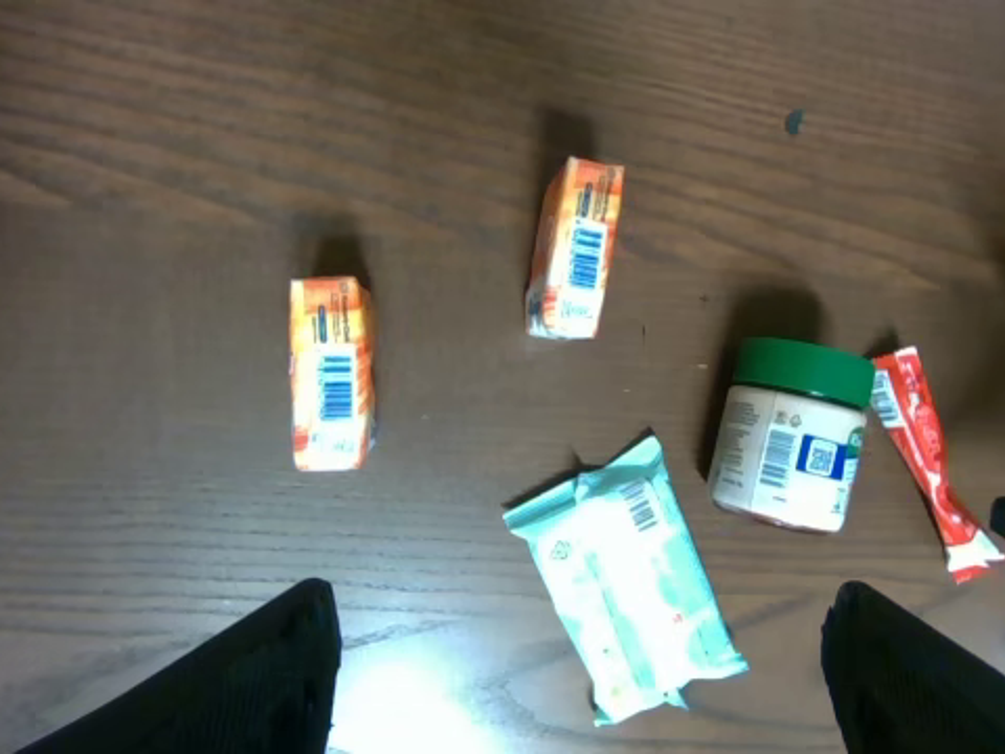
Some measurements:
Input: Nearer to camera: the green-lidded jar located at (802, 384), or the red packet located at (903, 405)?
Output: The green-lidded jar is nearer.
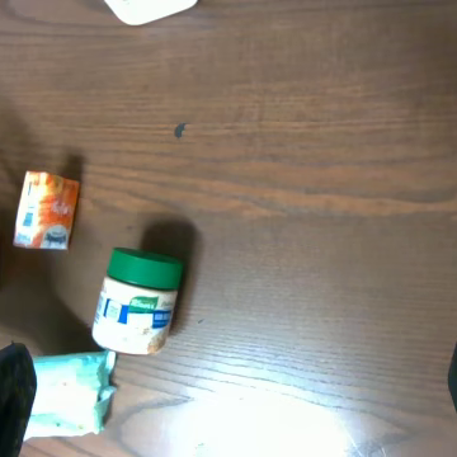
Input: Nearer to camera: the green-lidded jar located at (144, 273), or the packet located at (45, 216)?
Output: The green-lidded jar is nearer.
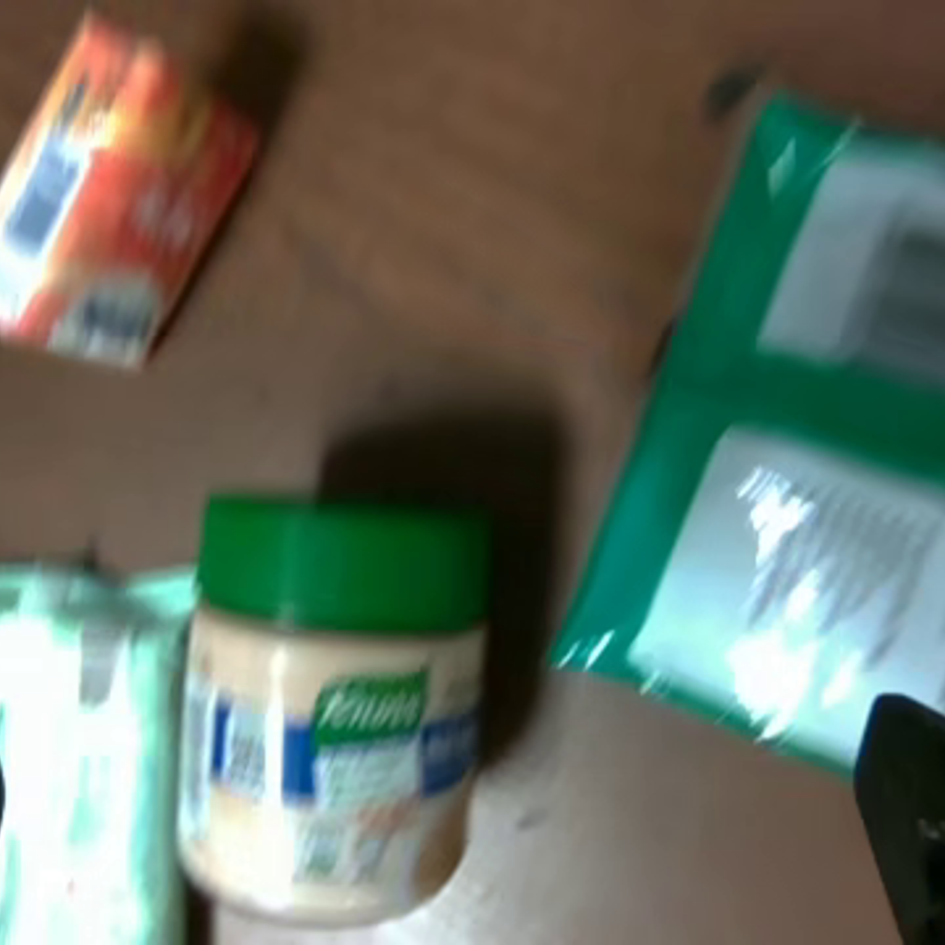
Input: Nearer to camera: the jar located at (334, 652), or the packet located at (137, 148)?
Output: The jar is nearer.
